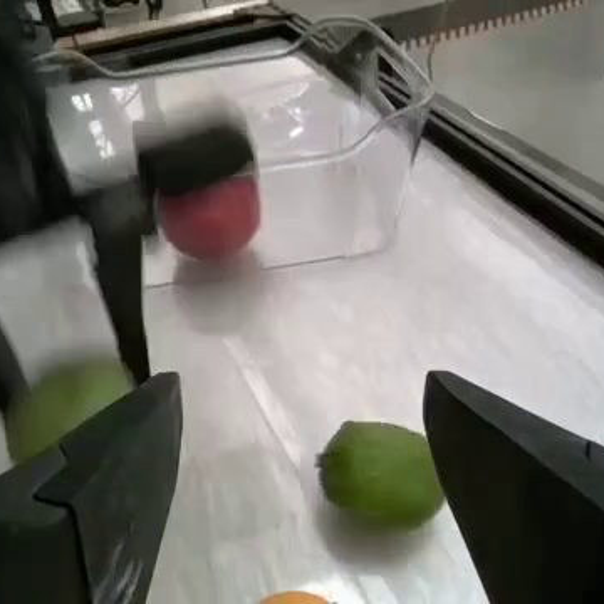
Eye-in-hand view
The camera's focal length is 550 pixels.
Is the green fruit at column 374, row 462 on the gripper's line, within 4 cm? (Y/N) N
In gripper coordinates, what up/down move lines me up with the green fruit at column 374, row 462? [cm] It's 8.5 cm down.
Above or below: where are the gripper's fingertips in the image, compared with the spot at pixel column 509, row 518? The gripper's fingertips appear above the spot at pixel column 509, row 518 in the image.
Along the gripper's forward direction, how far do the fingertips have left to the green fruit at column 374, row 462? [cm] About 9.6 cm along the axis.
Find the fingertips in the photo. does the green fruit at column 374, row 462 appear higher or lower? The green fruit at column 374, row 462 is lower in the photo.
